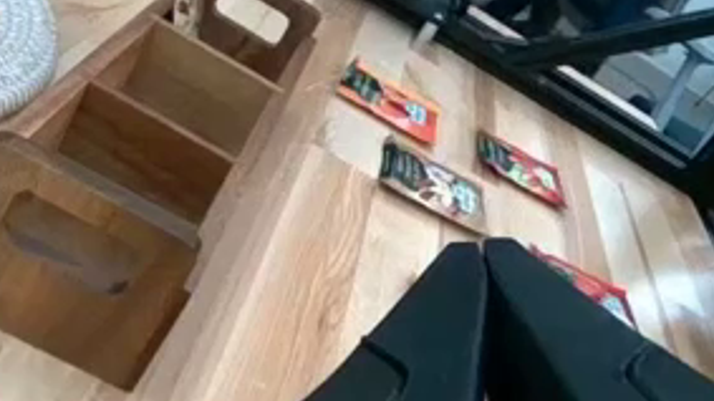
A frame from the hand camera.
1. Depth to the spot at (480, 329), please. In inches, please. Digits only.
3.2
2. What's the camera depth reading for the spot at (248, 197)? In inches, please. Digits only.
15.7
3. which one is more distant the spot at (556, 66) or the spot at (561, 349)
spot at (556, 66)
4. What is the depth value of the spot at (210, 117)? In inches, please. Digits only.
15.4
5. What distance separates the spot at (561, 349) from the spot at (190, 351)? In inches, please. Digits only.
9.9
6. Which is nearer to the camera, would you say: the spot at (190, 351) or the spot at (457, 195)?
spot at (190, 351)
